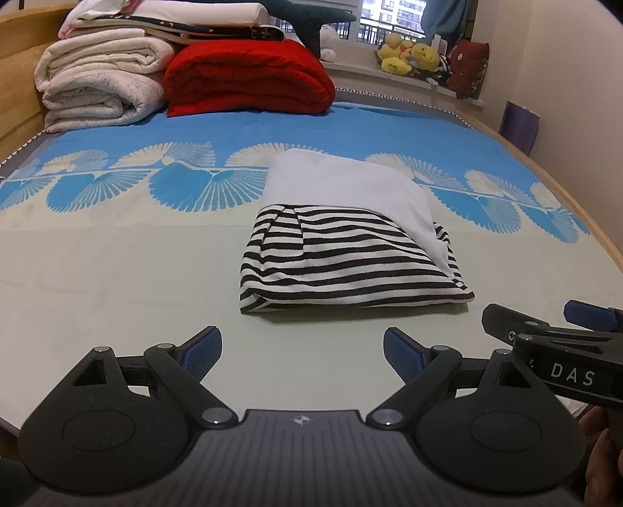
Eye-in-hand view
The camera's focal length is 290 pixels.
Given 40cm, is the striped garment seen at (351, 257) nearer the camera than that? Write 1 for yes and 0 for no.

1

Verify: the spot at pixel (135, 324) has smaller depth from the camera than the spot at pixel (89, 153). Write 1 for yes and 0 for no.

1

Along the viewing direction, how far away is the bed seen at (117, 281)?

The bed seen at (117, 281) appears at a camera distance of 35.2cm.

